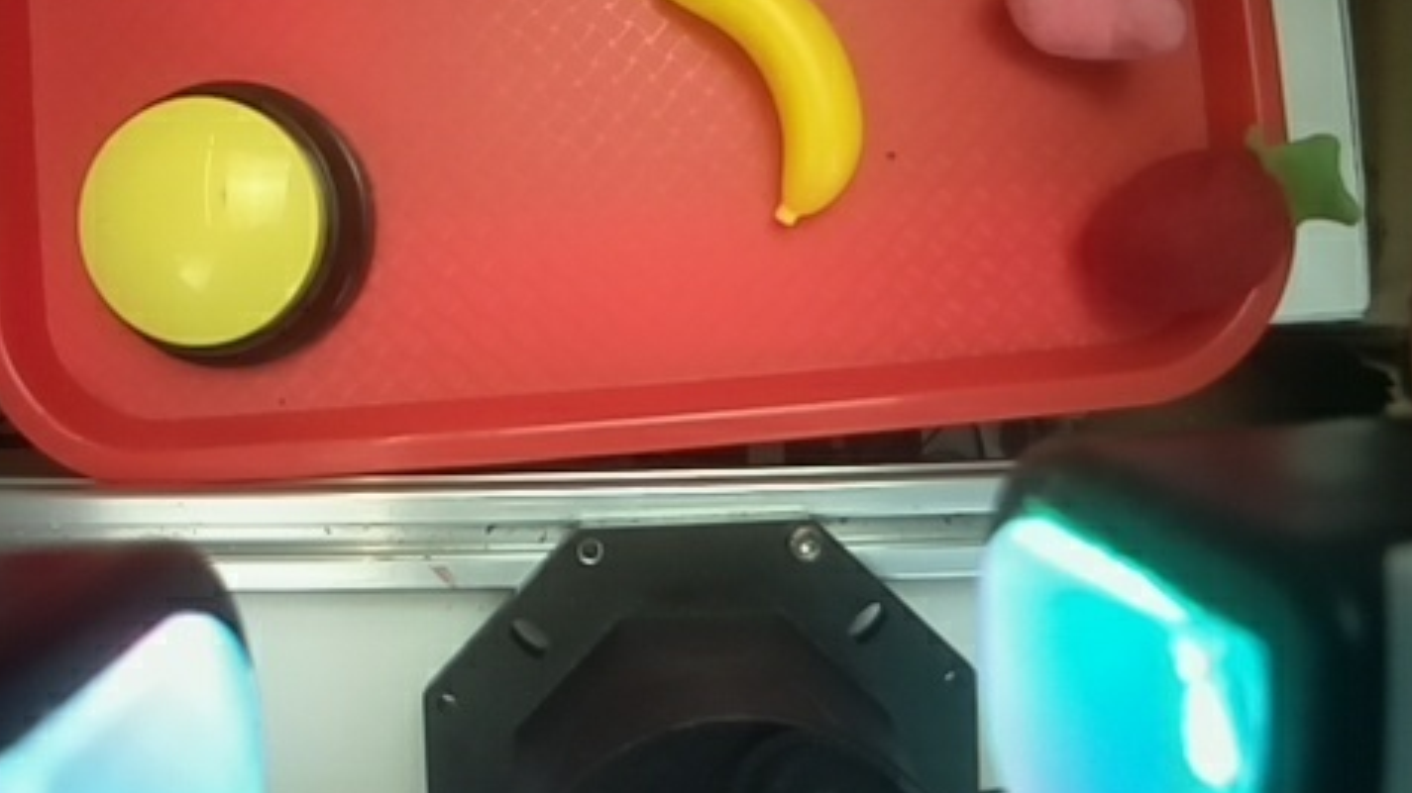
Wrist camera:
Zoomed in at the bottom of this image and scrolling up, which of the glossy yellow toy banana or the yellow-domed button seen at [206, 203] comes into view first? the yellow-domed button
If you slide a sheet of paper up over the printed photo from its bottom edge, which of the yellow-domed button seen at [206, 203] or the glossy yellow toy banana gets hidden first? the yellow-domed button
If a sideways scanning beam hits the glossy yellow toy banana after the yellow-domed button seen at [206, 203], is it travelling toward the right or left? right
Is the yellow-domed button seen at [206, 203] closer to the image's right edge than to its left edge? no
